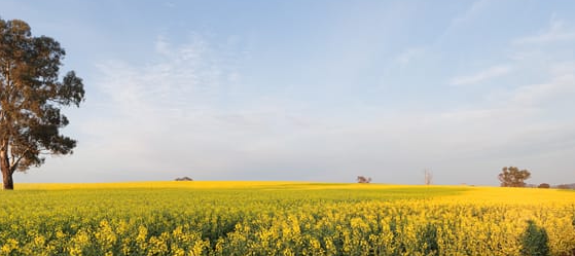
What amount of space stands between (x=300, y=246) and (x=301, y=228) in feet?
8.81

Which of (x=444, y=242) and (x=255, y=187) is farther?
(x=255, y=187)

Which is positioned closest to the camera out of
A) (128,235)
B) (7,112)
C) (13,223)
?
(128,235)

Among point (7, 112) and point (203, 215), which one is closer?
point (203, 215)

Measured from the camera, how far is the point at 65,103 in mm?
38272

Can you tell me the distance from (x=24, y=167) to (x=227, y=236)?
3687cm

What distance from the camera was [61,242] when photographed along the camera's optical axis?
6.77 metres

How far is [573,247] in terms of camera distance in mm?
13734

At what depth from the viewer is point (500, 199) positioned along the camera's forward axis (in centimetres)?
2264

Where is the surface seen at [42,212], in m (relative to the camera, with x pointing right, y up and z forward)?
(-7.62, -2.63, 11.51)

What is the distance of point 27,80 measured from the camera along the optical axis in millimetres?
34812

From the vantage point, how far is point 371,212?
14.0m

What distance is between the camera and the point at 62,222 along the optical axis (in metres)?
10.0

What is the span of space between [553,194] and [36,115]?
45433mm

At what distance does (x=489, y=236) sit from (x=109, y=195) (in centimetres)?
2033

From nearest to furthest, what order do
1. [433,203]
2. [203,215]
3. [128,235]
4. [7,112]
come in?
1. [128,235]
2. [203,215]
3. [433,203]
4. [7,112]

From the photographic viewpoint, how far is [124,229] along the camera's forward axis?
804 centimetres

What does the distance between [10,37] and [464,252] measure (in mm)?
41786

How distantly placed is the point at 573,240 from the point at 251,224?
426 inches

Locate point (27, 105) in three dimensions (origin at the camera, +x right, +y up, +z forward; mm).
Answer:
(-23925, 2062, 33986)

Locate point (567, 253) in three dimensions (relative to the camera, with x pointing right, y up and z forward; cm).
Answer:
(869, -394, 1308)

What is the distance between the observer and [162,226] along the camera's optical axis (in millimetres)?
9811

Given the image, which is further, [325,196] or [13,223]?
[325,196]
